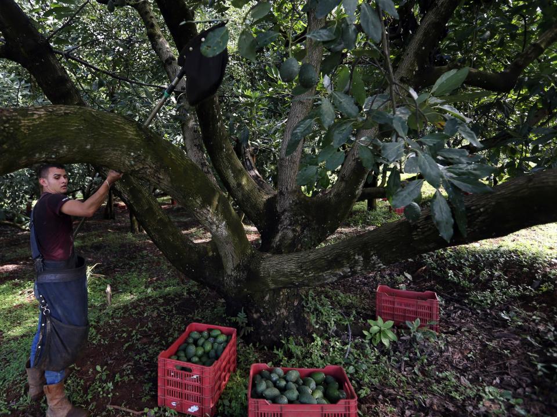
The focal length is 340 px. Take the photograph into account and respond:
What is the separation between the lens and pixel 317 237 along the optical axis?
3.20 meters

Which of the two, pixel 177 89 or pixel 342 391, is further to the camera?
pixel 177 89

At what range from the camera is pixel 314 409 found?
77.4 inches

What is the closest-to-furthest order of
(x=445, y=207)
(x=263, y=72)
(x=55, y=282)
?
(x=445, y=207) < (x=55, y=282) < (x=263, y=72)

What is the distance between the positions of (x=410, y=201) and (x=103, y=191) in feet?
5.37

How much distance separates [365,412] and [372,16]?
238 cm

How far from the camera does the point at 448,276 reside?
14.4 ft

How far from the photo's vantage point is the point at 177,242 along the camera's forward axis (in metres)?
2.87

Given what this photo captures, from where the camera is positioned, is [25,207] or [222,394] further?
[25,207]

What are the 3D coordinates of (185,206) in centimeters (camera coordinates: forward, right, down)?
(232, -63, -1)

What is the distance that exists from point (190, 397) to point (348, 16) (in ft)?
7.79

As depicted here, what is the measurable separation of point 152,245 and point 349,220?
4.31 m

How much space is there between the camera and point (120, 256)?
6.18m

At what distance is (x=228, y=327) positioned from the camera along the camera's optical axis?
111 inches

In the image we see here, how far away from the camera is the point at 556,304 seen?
140 inches

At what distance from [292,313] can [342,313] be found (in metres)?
0.74

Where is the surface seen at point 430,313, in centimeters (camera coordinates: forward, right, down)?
(331, 146, 101)

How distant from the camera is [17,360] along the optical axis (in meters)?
3.03

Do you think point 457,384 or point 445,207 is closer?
point 445,207

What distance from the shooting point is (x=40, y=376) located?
8.20ft

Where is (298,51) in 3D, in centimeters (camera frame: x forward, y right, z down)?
(190, 11, -87)

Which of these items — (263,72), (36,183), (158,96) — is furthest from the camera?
(36,183)

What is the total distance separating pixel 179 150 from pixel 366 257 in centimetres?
145
